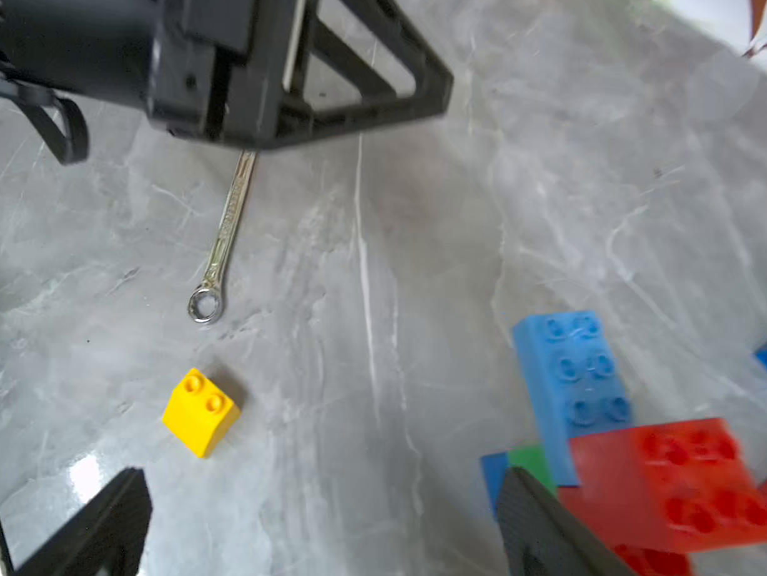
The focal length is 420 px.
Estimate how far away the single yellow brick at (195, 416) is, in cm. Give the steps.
Physical span ≈ 3.8 cm
Edge pixels: (178, 438), (219, 388)
Span in pixels = √((219 − 178)² + (438 − 388)²) = 65 px
Depth = focal length × physical span ÷ span in pixels = 420 × 3.8 ÷ 65 = 24.6 cm
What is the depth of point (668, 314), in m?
0.296
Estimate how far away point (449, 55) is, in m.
0.411
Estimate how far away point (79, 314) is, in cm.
28.4
